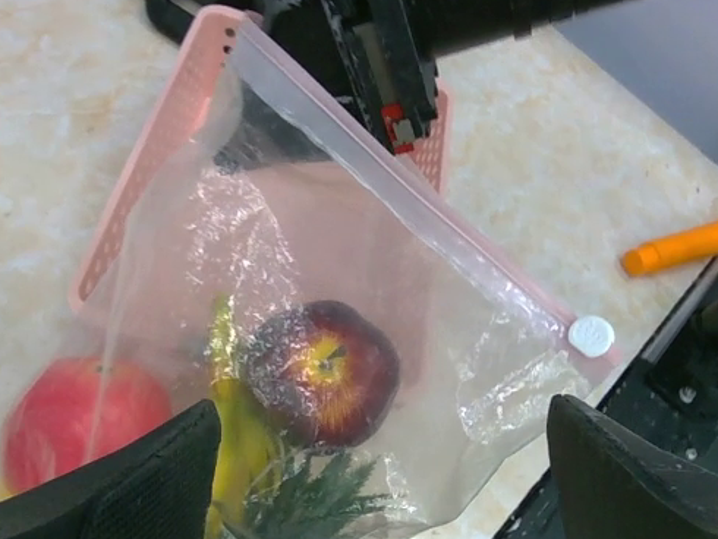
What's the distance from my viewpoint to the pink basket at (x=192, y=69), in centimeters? That's 48.2 cm.
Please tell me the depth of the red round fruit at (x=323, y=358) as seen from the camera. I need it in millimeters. The camera is 227 mm from the red round fruit at (x=323, y=358).
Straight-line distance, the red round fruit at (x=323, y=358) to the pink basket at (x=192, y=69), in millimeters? Close to 353 mm.
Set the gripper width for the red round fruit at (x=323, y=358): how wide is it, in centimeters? Maybe 5.6 cm.
